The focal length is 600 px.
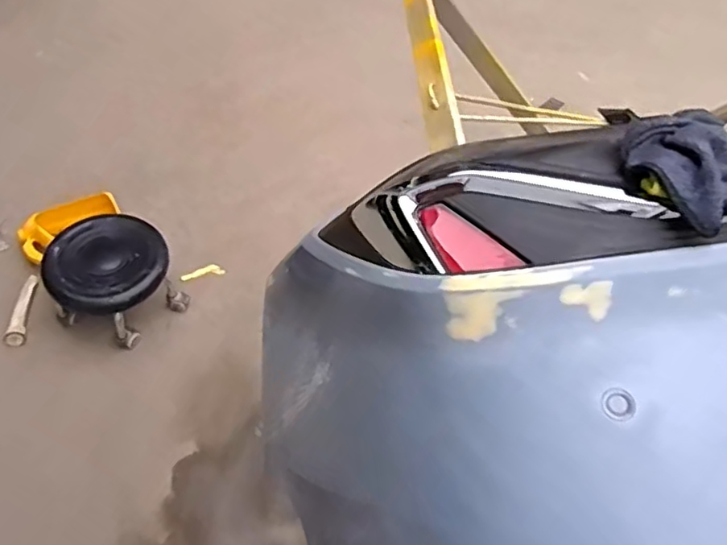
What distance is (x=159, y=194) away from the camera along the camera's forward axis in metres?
1.84

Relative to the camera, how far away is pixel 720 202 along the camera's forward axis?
1.719 ft

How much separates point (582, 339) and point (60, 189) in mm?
1638

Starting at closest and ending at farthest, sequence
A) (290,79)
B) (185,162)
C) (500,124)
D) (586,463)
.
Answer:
(586,463) → (500,124) → (185,162) → (290,79)

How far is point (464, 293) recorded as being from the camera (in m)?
0.56

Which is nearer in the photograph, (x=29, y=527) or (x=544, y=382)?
(x=544, y=382)

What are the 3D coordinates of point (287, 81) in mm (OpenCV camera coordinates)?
(-297, -736, 2280)

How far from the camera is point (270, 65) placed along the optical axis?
7.608ft

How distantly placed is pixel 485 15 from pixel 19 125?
1.75m

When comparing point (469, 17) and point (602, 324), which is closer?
point (602, 324)

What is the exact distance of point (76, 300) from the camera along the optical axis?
4.594 ft

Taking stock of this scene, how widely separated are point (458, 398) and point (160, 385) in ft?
3.72

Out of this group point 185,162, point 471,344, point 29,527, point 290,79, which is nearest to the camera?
point 471,344

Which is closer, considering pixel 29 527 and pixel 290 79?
pixel 29 527

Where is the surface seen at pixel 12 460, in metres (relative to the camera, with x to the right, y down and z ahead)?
(-0.791, 0.422, 1.305)

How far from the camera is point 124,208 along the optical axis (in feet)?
5.79

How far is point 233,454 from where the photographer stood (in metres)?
1.44

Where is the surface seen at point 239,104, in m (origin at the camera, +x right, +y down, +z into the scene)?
(-0.460, -0.623, 2.179)

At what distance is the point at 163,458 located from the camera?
1.39 m

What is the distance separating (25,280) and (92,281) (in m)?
0.28

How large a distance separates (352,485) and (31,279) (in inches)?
49.64

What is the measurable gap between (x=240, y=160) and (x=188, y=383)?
81.5cm

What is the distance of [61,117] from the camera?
74.46 inches
